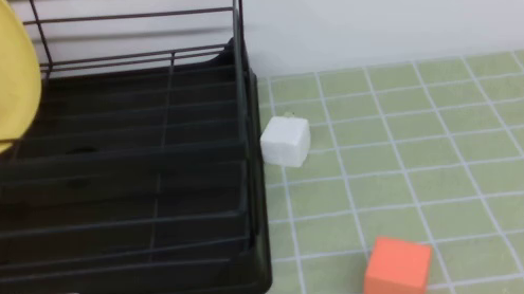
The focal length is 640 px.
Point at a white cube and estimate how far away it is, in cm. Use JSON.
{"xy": [284, 141], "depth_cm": 53.8}
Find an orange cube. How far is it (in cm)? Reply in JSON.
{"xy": [397, 277], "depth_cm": 40.8}
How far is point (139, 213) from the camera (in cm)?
48.8
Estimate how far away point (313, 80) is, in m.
0.64
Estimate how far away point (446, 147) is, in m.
0.55
